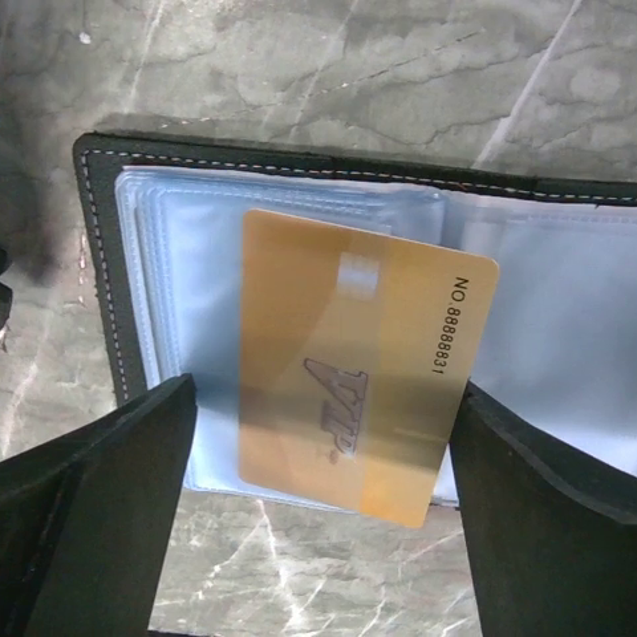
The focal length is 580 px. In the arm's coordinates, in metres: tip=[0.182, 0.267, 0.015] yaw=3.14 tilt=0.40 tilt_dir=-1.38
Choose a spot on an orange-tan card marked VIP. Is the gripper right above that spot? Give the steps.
Orange-tan card marked VIP: pixel (364, 301)
Going straight down, the gripper lands at: (316, 388)
Offset right in the picture ≈ 0.013 m
Offset up in the picture ≈ 0.031 m
Picture right, in the arm's axes = (cos(yaw), sin(yaw)) = (cos(3.14), sin(3.14)) = (-1.000, 0.002)
Picture up, in the arm's axes = (-sin(yaw), cos(yaw)) = (-0.002, -1.000)
Move = offset right × picture right + offset up × picture up = 0.013 × (-1.000, 0.002) + 0.031 × (-0.002, -1.000) = (-0.013, -0.031) m
Goal = tip + move = (0.182, 0.267) + (-0.013, -0.031) = (0.169, 0.236) m
Distance to move = √((-0.013)² + (-0.031)²) = 0.034 m
Lined up (within 0.02 m)? 0.034 ≥ 0.02, so no
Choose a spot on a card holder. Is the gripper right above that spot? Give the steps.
Card holder: pixel (635, 262)
Going straight down, the gripper lands at: (316, 388)
Offset right in the picture ≈ 0.076 m
Offset up in the picture ≈ 0.033 m
Picture right, in the arm's axes = (cos(yaw), sin(yaw)) = (cos(3.14), sin(3.14)) = (-1.000, 0.002)
Picture up, in the arm's axes = (-sin(yaw), cos(yaw)) = (-0.002, -1.000)
Move = offset right × picture right + offset up × picture up = 0.076 × (-1.000, 0.002) + 0.033 × (-0.002, -1.000) = (-0.076, -0.033) m
Goal = tip + move = (0.182, 0.267) + (-0.076, -0.033) = (0.106, 0.234) m
Distance to move = √((-0.076)² + (-0.033)²) = 0.083 m
Lined up (within 0.02 m)? 0.083 ≥ 0.02, so no
